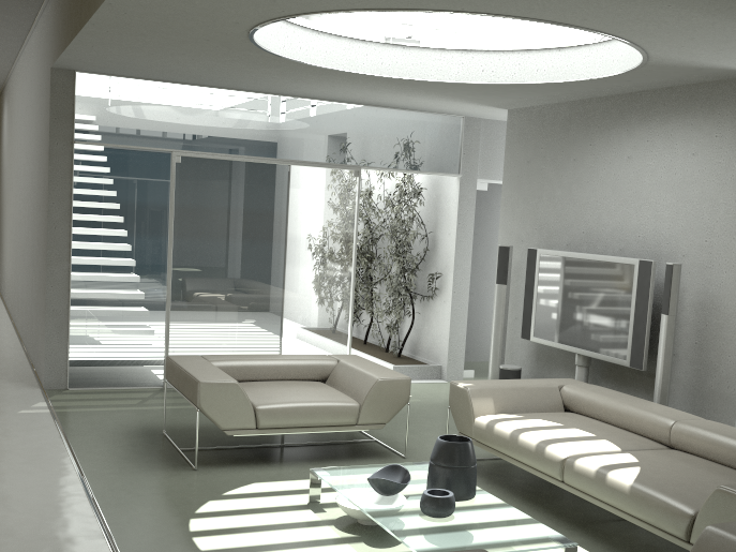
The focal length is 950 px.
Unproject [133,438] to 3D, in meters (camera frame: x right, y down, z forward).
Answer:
(-1.64, 1.14, 6.67)

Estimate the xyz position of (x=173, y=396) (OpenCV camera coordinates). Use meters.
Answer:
(-1.68, 1.04, 8.23)

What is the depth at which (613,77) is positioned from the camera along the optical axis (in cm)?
655

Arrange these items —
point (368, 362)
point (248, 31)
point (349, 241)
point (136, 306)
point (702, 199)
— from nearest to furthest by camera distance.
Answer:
point (248, 31)
point (702, 199)
point (368, 362)
point (136, 306)
point (349, 241)

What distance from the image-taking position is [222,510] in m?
5.19

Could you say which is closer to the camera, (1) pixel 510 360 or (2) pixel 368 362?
(2) pixel 368 362

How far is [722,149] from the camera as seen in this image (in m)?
6.28

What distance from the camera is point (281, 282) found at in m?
8.92

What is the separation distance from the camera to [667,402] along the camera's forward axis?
6250 millimetres

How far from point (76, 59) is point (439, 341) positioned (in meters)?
4.51

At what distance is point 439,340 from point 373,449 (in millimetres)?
3295

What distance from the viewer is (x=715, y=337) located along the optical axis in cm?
627

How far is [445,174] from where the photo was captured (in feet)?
31.1

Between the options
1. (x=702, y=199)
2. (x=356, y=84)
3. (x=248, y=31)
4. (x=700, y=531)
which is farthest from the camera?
(x=356, y=84)

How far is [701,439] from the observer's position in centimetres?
523

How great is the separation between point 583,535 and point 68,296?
504 cm

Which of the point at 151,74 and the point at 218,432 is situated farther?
the point at 151,74

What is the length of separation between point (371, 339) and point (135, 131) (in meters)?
4.30

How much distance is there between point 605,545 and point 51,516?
2.91 m

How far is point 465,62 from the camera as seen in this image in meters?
7.21

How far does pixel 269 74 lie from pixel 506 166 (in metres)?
2.46

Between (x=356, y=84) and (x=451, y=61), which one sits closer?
(x=451, y=61)

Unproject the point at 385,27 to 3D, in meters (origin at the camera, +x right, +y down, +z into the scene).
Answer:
(0.12, -1.74, 6.77)
